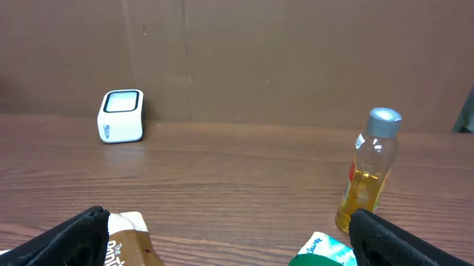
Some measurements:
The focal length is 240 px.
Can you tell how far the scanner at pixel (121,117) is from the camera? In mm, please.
511 mm

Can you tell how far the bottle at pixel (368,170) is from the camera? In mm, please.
276 mm

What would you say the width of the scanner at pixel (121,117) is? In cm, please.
9.2 cm

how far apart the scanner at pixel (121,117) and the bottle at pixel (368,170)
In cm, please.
46.7 cm

